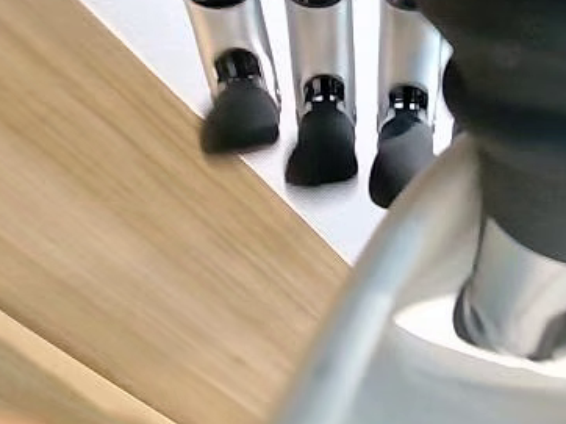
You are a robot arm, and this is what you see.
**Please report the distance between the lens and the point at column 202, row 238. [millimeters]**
112 mm

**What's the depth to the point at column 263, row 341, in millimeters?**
126 mm

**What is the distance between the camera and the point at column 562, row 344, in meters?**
0.075 m

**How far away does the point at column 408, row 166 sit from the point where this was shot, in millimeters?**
100 mm

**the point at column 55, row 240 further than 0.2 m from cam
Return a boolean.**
false

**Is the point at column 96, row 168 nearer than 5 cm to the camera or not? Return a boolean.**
false

